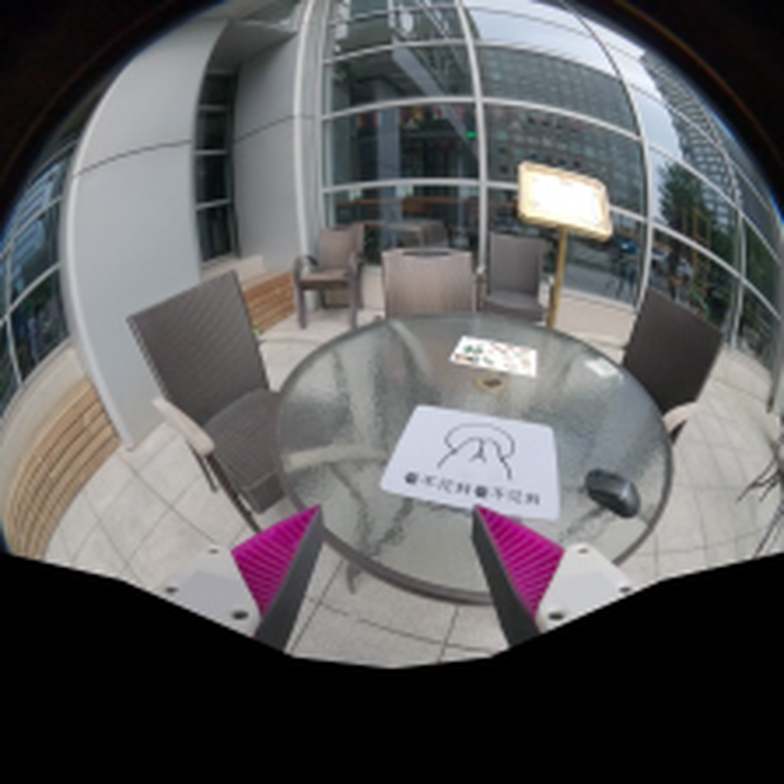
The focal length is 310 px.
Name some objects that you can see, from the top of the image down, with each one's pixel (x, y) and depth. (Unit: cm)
1. lighted sign stand: [551, 197], 99.2 cm
2. brown wicker chair: [337, 257], 305.7 cm
3. brown wicker chair: [512, 260], 244.2 cm
4. brown wicker chair: [425, 281], 159.1 cm
5. wooden bench: [271, 295], 304.7 cm
6. brown wicker chair: [197, 344], 104.8 cm
7. white paper slip: [470, 351], 78.3 cm
8. white paper slip: [596, 365], 71.7 cm
9. white paper slip: [453, 460], 47.4 cm
10. black computer mouse: [610, 491], 34.5 cm

